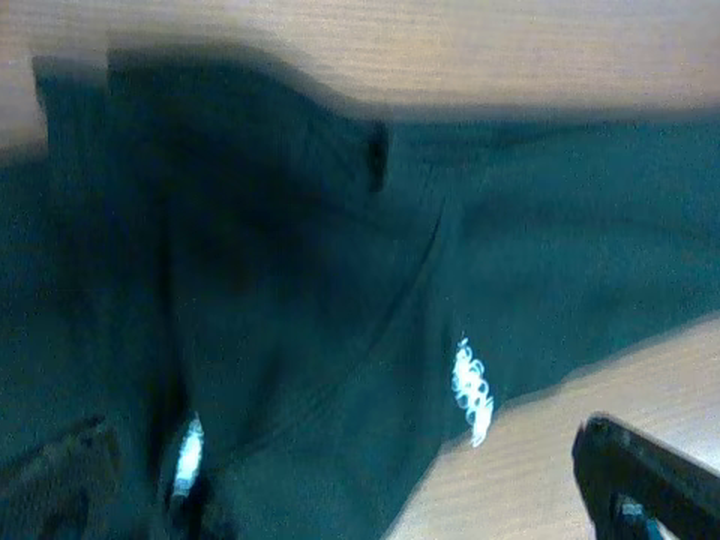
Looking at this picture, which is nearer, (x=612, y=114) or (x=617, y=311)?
(x=617, y=311)

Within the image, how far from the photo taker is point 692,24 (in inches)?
14.77

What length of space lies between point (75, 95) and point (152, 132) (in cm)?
3.4

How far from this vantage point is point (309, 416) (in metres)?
0.216

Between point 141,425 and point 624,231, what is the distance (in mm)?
291

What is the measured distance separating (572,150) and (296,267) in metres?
0.193

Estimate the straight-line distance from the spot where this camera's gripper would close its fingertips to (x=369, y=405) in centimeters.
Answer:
13.4

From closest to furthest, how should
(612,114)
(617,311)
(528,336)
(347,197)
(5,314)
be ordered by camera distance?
(5,314) → (347,197) → (528,336) → (617,311) → (612,114)

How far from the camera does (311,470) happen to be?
212 mm

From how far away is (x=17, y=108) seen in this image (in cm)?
19.8

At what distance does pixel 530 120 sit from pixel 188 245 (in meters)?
0.213

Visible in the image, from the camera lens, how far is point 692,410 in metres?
0.298

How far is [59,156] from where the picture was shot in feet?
0.655

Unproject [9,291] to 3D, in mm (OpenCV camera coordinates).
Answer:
(-136, 8, 184)

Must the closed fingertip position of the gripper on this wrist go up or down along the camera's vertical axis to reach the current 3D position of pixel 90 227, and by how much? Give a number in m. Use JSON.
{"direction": "up", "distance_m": 0.052}

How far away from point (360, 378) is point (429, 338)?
0.041 metres

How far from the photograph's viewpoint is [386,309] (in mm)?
238

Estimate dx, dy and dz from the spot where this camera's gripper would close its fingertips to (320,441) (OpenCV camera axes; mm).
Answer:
(-14, 42, 120)

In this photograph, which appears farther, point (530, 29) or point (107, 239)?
point (530, 29)

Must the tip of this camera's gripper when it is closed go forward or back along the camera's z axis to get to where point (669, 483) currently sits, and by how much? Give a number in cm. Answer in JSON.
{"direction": "back", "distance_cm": 2.5}

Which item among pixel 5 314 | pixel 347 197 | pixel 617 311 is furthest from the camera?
pixel 617 311

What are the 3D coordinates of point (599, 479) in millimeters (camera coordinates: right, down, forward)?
(43, 38, 88)

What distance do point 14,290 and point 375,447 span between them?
0.539 ft

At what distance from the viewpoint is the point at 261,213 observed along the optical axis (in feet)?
0.743

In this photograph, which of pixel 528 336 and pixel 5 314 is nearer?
pixel 5 314

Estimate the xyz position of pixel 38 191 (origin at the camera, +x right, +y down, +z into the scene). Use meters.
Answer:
(-0.131, -0.032, 0.194)

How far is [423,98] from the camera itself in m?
0.273
